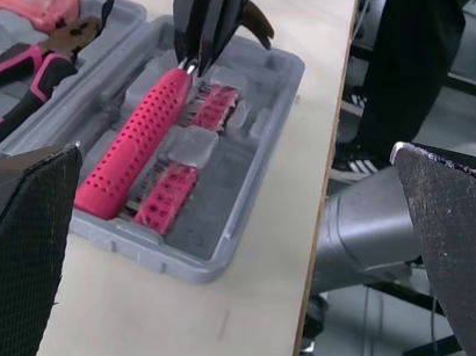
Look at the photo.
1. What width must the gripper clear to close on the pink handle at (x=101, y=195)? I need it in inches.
0.9 inches
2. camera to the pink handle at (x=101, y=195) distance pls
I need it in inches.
8.7 inches
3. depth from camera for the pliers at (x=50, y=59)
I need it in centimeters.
29.3 centimeters
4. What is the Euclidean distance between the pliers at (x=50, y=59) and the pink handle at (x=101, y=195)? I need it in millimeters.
115 millimeters
